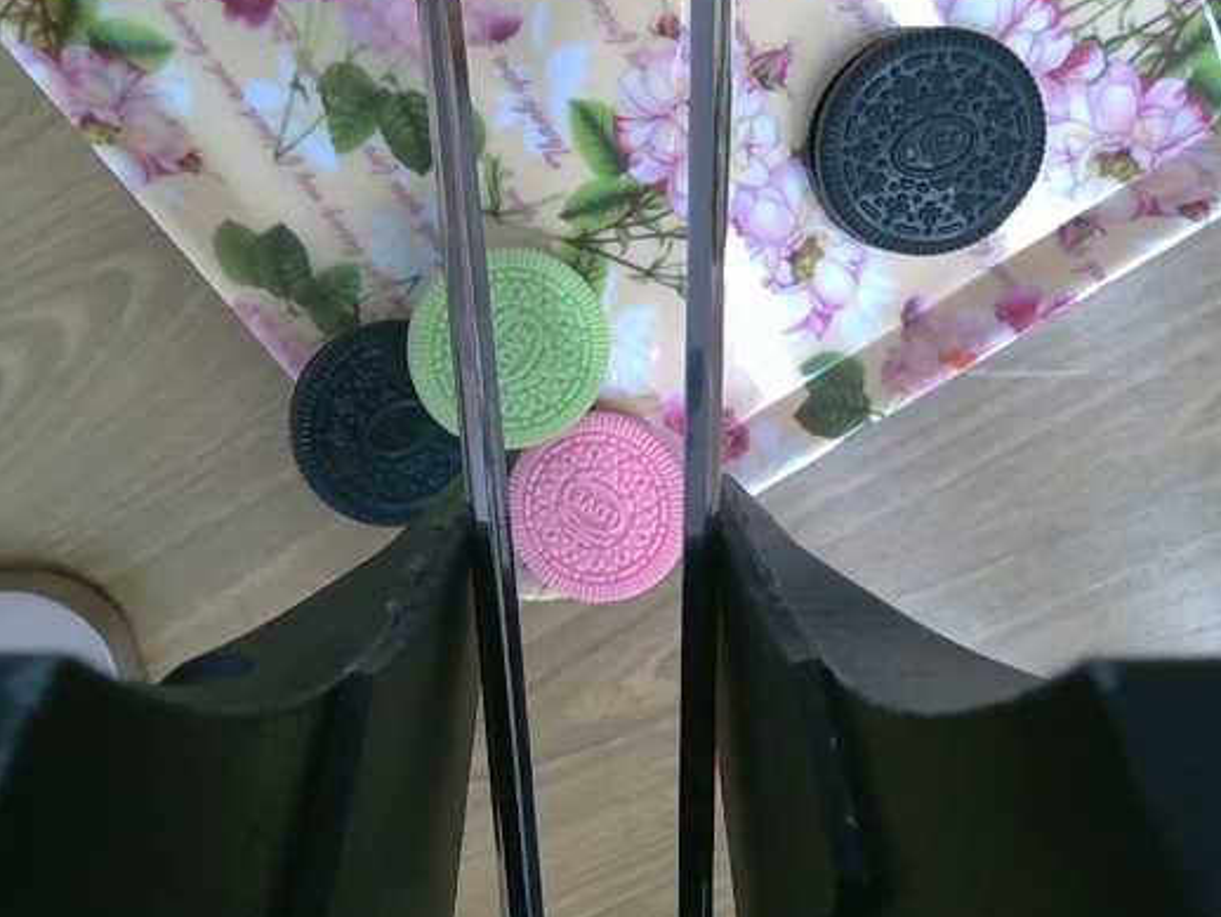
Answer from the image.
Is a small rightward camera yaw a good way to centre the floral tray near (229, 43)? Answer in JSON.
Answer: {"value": "no"}
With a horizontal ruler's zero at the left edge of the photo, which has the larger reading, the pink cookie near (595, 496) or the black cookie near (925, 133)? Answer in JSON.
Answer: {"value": "the black cookie"}
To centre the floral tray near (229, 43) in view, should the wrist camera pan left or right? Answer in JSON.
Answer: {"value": "left"}
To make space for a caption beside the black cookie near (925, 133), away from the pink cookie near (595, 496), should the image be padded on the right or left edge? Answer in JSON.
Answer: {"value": "right"}
